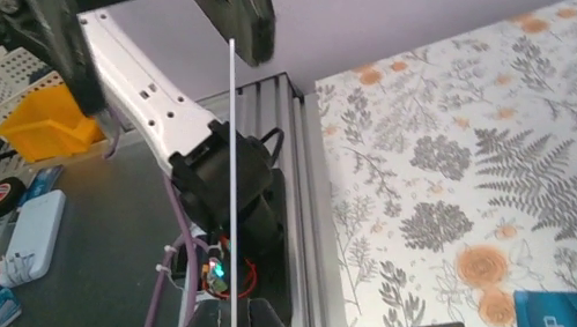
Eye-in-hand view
Q1. From the camera, how far is point (82,318), in centimetres?
A1. 54.2 cm

Q2. Please verify whether the lens is less than 20 cm from point (481,294). True or false?
A2. False

Q3. When you look at this photo, can you tell me which of the two, point (345,227) or point (382,69), is positioned farther away from the camera that took it?
A3. Point (382,69)

